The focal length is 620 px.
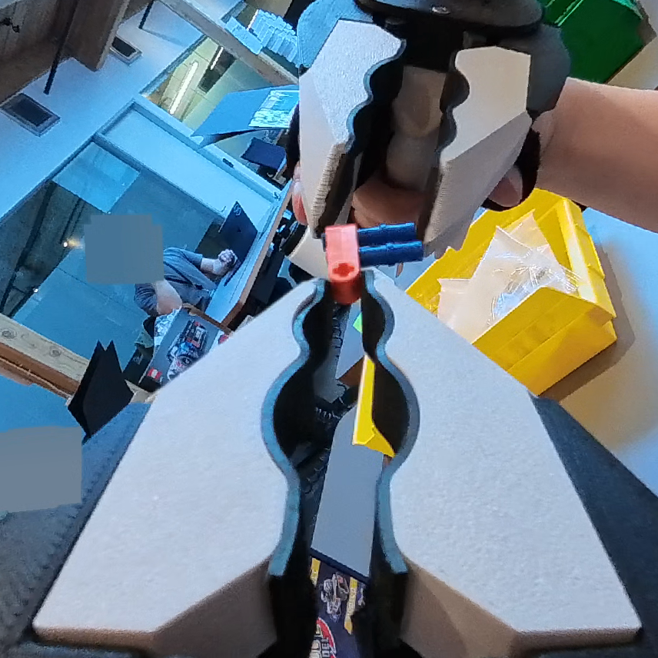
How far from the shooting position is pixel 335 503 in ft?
2.892

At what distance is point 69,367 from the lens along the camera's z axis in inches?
130.89

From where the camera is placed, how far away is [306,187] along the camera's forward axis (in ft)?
0.553

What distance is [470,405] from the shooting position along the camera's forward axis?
93mm

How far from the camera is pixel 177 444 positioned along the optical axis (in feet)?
0.290

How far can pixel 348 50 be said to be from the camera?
0.671ft

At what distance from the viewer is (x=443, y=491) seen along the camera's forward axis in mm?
79

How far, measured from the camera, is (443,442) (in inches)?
3.41

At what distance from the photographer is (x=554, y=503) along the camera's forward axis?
0.077m
